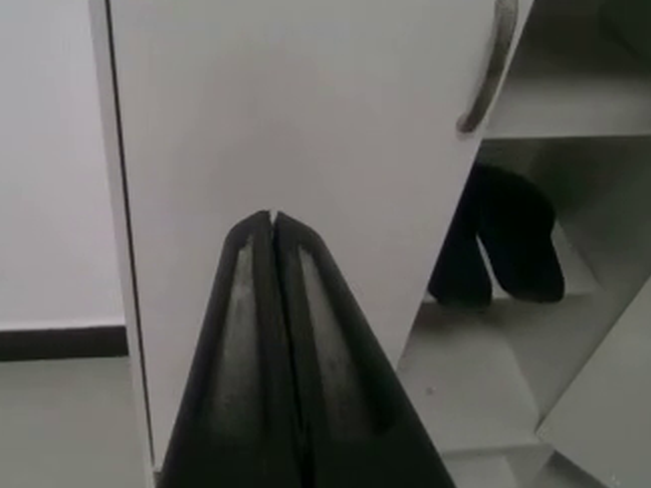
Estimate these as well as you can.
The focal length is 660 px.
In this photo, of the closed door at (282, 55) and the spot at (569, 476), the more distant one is the spot at (569, 476).
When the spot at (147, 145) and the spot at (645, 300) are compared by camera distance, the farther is the spot at (645, 300).
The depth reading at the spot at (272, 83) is 16.0 inches.
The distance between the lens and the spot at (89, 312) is 36.6 inches.
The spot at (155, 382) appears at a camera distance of 23.9 inches.
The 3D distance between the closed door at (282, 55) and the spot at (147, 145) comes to 4.0 inches.
